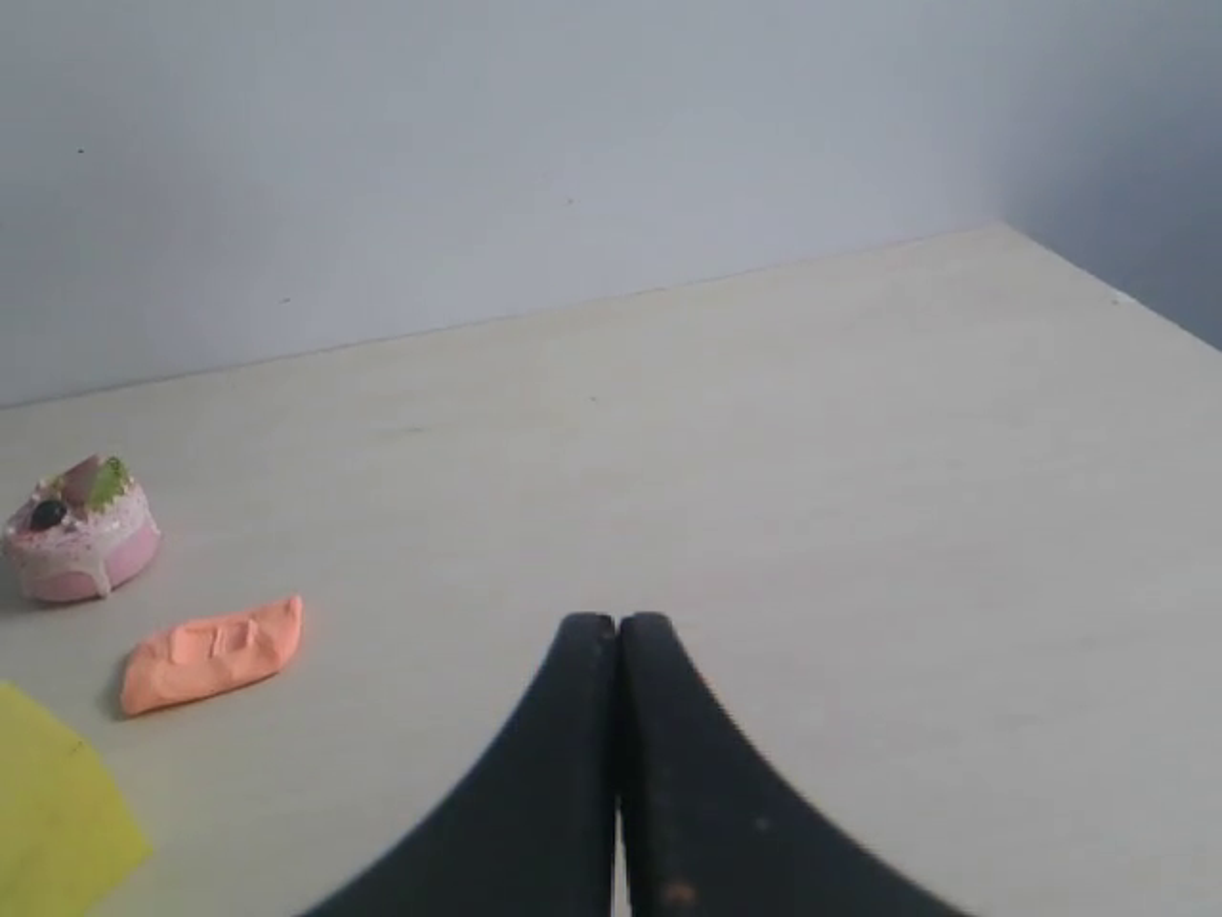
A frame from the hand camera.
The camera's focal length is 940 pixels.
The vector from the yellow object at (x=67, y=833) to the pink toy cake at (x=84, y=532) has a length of 186 mm.
